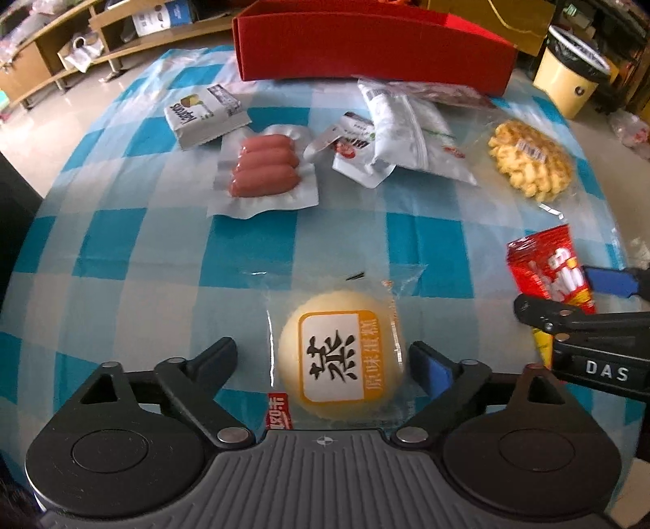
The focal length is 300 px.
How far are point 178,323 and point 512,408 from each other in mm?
163

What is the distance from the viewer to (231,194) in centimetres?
18.2

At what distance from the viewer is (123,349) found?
15.0cm

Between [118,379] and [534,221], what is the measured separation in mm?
267

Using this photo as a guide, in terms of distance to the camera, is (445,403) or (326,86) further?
(326,86)

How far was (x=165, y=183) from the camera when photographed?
0.20 m

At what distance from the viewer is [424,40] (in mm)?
211

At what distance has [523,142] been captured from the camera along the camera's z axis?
194 millimetres

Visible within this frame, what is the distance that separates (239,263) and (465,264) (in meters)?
0.14

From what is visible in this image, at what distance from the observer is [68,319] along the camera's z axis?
15.4 centimetres

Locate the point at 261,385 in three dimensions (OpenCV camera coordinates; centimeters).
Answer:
(-3.2, 5.6, 14.7)

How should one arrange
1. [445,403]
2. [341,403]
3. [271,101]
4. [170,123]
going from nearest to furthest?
[445,403]
[341,403]
[170,123]
[271,101]

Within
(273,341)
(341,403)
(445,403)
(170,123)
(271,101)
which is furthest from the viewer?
(271,101)

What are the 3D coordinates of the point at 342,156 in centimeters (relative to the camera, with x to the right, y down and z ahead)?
(1.1, -7.4, 17.9)

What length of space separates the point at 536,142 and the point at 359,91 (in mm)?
168

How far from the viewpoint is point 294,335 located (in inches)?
4.52

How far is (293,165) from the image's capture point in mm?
188

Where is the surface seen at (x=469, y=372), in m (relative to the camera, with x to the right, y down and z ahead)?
(0.048, 0.032, 0.089)

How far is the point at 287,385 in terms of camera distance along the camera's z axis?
0.11m

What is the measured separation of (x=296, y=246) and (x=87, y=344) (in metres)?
0.15

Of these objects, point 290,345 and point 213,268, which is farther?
point 213,268

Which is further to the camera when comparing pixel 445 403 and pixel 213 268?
pixel 213 268

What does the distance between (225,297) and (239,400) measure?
5.7 centimetres
